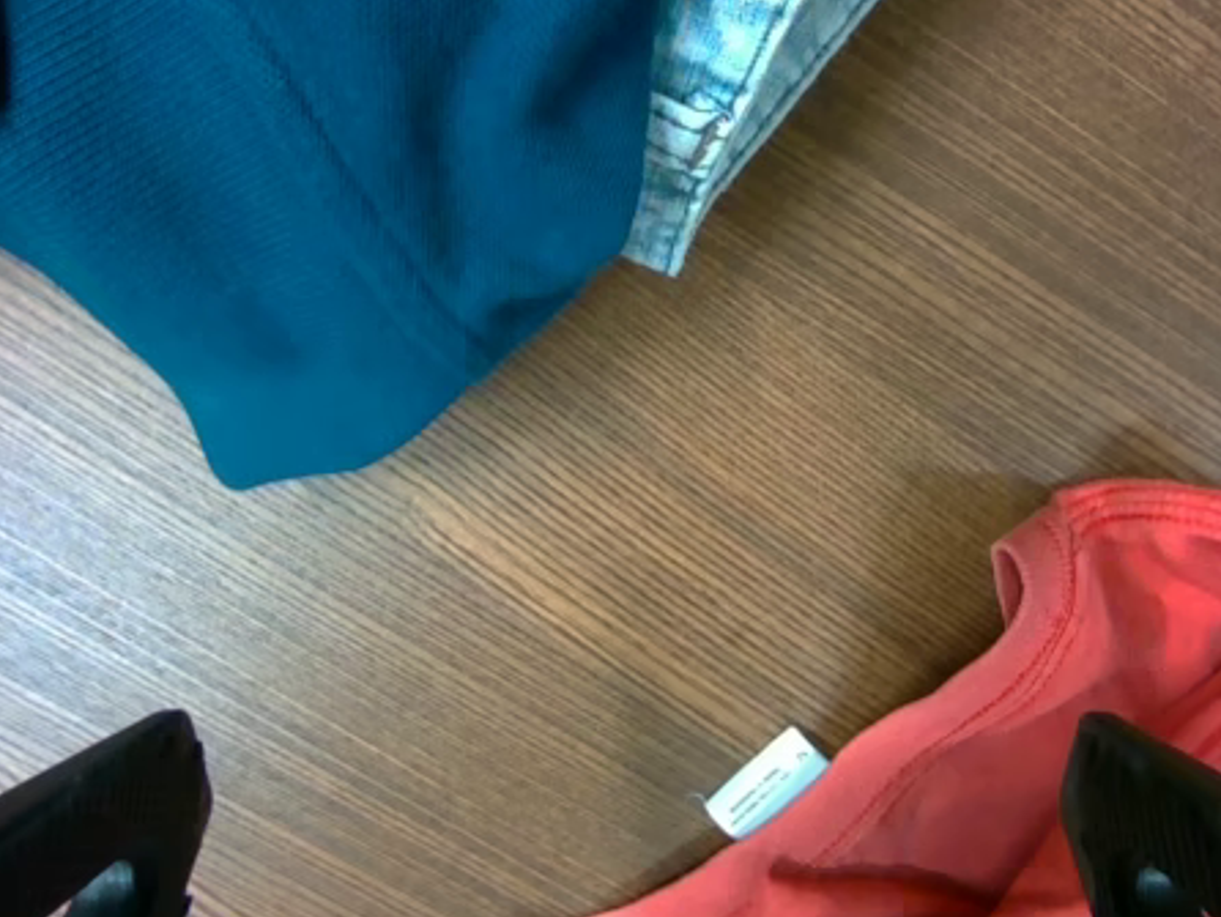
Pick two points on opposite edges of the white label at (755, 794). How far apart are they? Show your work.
Physical size ≈ 3.4 cm
Endpoints: (720, 827), (811, 745)
Size in pixels = √((811 − 720)² + (827 − 745)²) = 122 px
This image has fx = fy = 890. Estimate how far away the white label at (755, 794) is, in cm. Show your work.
Distance from the camera = focal length × physical size / size in pixels = 890 × 3.4 / 122 = 24.8 cm
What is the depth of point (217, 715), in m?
0.236
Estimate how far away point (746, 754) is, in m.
0.236
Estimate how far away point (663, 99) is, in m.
0.145
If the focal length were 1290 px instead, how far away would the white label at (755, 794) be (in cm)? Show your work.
Distance from the camera = focal length × physical size / size in pixels = 1290 × 3.4 / 122 = 36.0 cm
